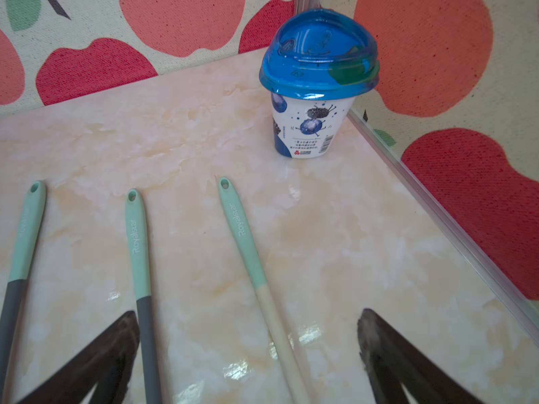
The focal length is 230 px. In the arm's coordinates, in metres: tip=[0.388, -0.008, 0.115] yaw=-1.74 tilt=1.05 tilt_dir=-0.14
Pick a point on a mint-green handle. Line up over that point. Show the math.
Mint-green handle: pixel (231, 205)
Where the gripper would land: (252, 338)
Gap right in the image ≈ -0.020 m
Gap up in the image ≈ 0.109 m
Image right, in the arm's axes = (cos(yaw), sin(yaw)) = (cos(-1.74), sin(-1.74)) = (-0.168, -0.986)
Image up, in the arm's axes = (-sin(yaw), cos(yaw)) = (0.986, -0.168)
Move = gap right · image right + gap up · image up = -0.020 · (-0.168, -0.986) + 0.109 · (0.986, -0.168) = (0.111, 0.001) m
New position = tip + move = (0.388, -0.008) + (0.111, 0.001) = (0.499, -0.007) m
Length of the move = √(0.111² + 0.001²) = 0.111 m
Already lined up (within 0.02 m)? 0.111 ≥ 0.02, so no
